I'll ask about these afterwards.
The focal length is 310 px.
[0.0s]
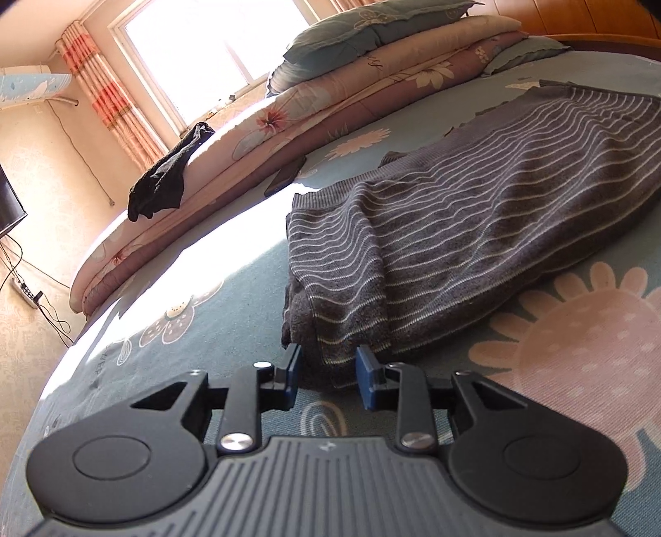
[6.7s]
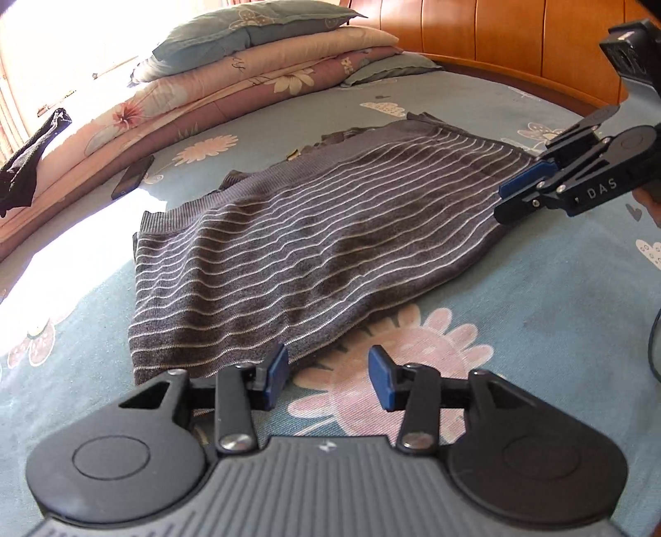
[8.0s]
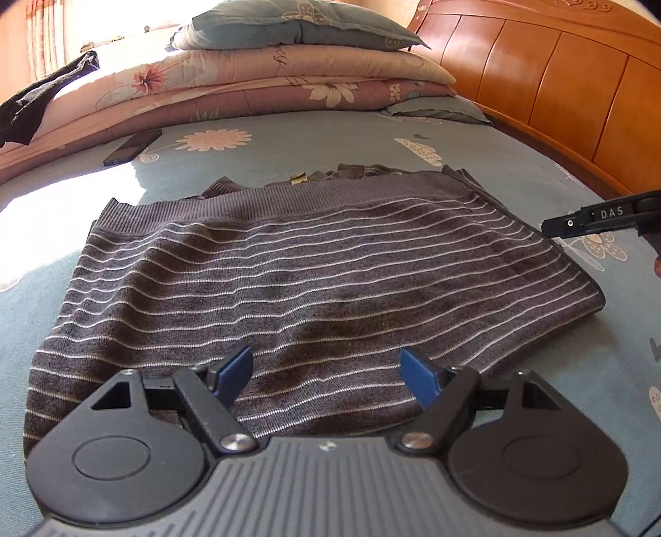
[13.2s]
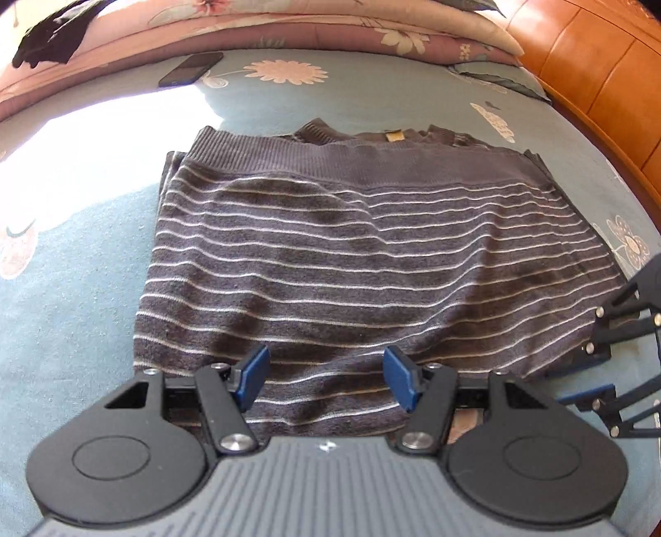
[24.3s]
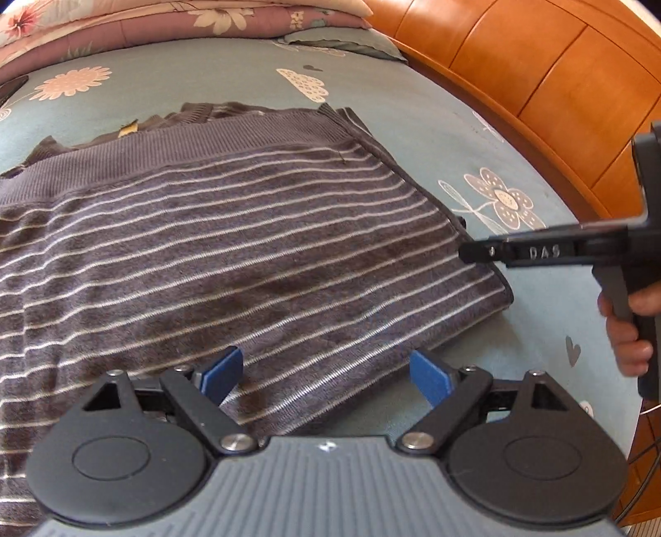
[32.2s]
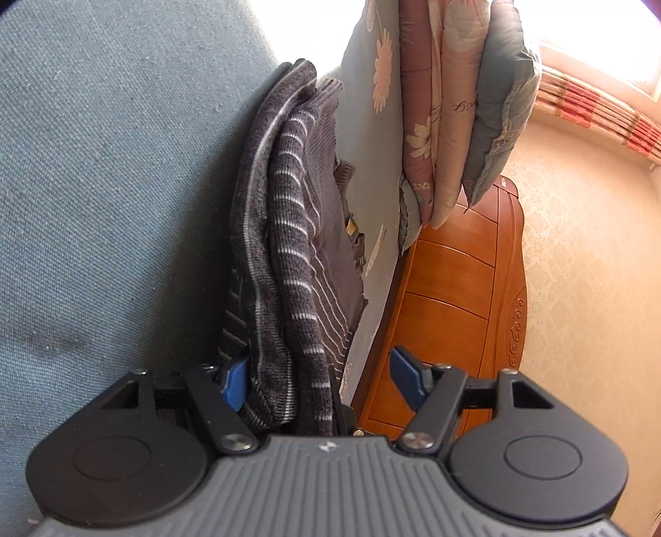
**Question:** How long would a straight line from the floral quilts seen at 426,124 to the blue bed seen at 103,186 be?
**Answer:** 80.1 cm

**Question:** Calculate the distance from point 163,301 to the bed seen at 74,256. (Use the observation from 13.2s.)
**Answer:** 13.9 cm

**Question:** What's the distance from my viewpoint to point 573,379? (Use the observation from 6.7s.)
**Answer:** 16.3 cm

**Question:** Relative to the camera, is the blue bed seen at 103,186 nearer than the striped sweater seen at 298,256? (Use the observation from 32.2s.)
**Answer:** Yes

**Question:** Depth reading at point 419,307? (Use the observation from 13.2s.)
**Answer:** 21.5 cm

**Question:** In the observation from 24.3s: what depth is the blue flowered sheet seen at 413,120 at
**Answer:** 47.2 cm

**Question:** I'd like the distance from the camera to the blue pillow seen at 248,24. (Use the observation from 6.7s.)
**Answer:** 59.1 cm

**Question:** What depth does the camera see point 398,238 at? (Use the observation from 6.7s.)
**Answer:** 29.4 cm

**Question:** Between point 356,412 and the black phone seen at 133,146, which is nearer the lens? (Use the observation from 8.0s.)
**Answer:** Point 356,412

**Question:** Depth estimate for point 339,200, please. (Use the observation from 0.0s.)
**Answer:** 35.4 cm

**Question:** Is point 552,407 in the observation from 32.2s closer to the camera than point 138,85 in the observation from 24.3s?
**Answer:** Yes

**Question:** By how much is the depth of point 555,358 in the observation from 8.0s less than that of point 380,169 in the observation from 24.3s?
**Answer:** 9.1 cm

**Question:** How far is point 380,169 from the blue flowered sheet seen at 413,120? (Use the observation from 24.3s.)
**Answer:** 25.7 cm

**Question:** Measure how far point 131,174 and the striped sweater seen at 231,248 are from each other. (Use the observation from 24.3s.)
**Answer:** 11.6 cm

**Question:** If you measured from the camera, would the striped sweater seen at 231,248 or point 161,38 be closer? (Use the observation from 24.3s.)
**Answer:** The striped sweater seen at 231,248

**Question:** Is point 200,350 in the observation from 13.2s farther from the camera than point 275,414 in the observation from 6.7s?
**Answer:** No

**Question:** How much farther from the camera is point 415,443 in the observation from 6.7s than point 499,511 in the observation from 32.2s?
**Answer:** 2.1 cm

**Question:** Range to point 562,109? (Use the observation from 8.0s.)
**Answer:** 60.5 cm

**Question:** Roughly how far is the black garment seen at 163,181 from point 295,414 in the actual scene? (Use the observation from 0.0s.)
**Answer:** 75.4 cm

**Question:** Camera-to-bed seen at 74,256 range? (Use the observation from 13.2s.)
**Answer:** 20.7 cm

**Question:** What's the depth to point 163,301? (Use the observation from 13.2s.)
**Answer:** 16.7 cm

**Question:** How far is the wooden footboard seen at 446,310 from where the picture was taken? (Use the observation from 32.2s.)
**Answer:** 118.9 cm

